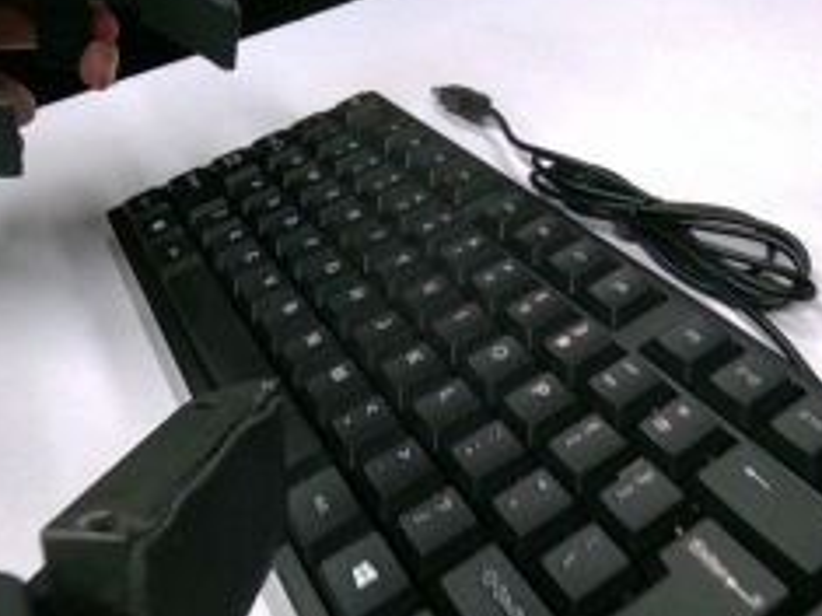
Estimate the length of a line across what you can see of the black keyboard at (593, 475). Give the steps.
Physical size ≈ 12.8 cm
Edges: (302, 615), (804, 374)
Size in pixels = √((804 − 302)² + (615 − 374)²) = 557 px
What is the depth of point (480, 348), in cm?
20.5
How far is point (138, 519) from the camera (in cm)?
6.1
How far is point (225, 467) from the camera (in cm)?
7.4
